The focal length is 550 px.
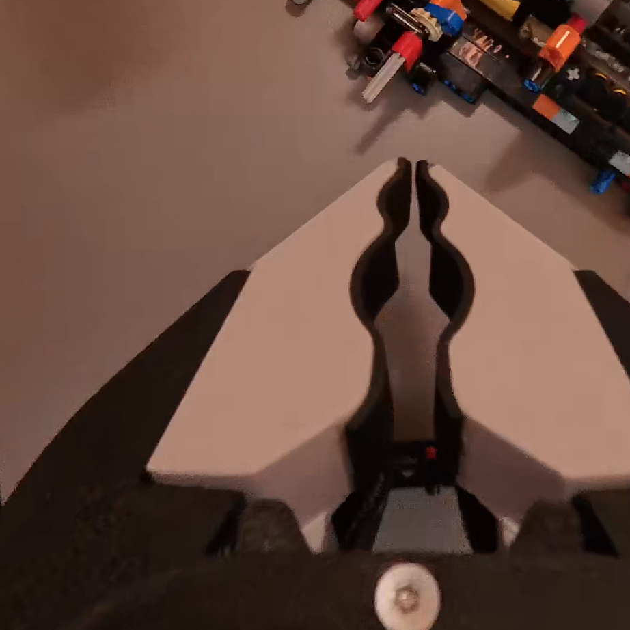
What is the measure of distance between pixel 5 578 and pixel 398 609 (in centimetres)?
3.9

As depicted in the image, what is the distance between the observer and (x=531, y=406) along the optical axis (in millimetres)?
71

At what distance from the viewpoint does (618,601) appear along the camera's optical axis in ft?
0.17

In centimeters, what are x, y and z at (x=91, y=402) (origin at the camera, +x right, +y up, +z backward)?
(-2.8, -1.0, -8.1)

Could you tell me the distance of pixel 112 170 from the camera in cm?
19.9

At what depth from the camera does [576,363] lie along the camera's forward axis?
0.07 m

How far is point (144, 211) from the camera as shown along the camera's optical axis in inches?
7.81

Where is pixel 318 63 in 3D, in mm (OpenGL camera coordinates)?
(2, 93, -189)

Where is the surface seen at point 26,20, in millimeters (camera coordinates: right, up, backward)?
(-100, 107, -201)

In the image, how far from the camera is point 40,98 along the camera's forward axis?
0.661 feet

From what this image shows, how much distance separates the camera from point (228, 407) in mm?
77

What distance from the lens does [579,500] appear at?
0.06 meters

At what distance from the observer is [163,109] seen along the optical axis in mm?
196
